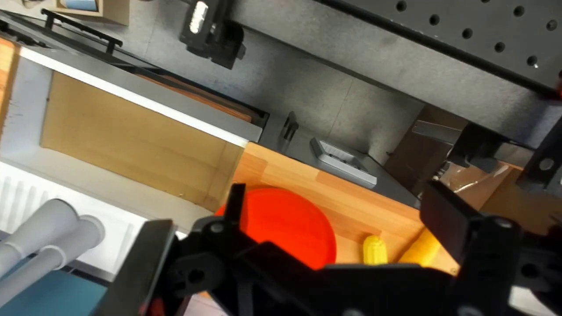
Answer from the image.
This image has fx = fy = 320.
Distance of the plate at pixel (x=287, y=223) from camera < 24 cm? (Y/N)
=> N.
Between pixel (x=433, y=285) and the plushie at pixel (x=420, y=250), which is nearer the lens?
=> Pixel (x=433, y=285) sits closer.
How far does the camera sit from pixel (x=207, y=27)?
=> Pixel (x=207, y=27) sits about 23.4 cm away.
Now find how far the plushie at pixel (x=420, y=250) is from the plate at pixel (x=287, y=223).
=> Around 18.8 cm.
